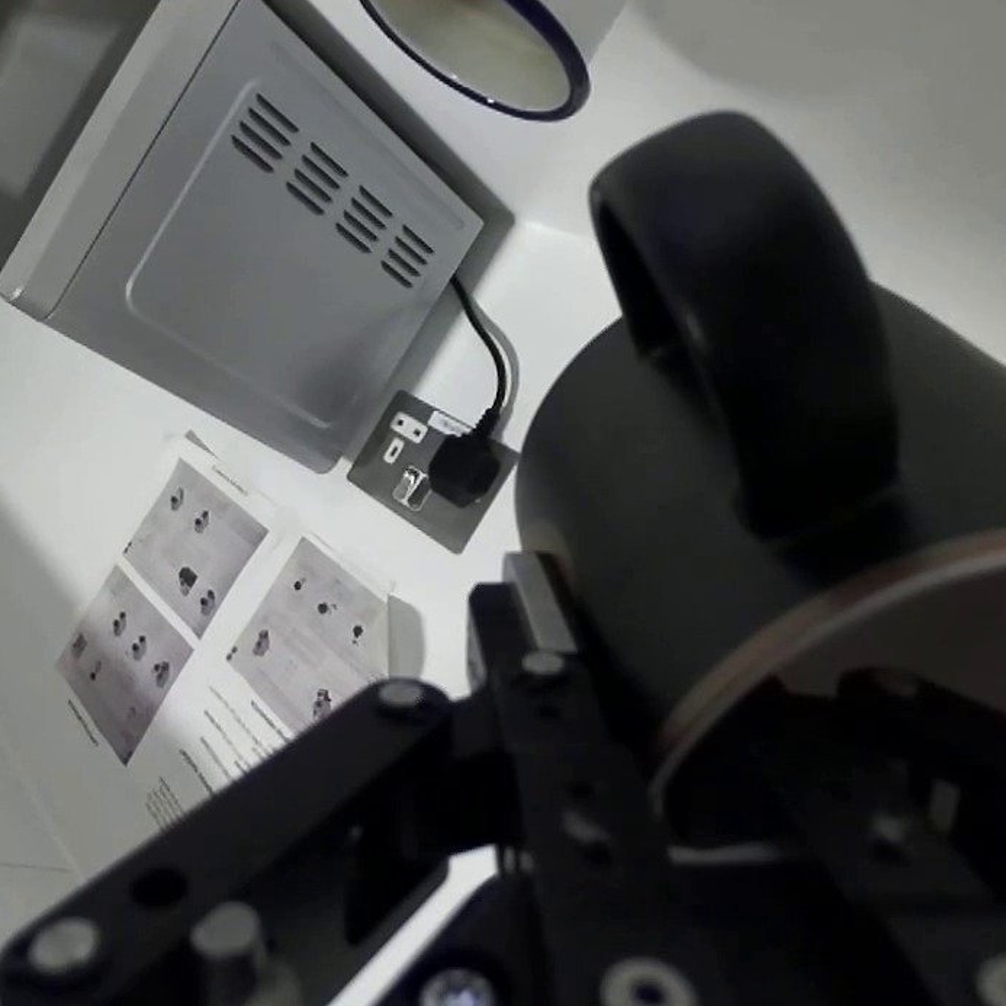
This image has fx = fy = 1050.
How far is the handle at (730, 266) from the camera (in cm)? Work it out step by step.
True size ≈ 5.0 cm
Edges: (663, 132), (851, 509)
Size in pixels = √((851 − 663)² + (509 − 132)²) = 421 px
Distance from the camera = focal length × true size ÷ size in pixels = 1050 × 5.0 ÷ 421 = 12.5 cm
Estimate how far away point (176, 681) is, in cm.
78.8
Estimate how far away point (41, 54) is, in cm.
66.2
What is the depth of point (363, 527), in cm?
72.3
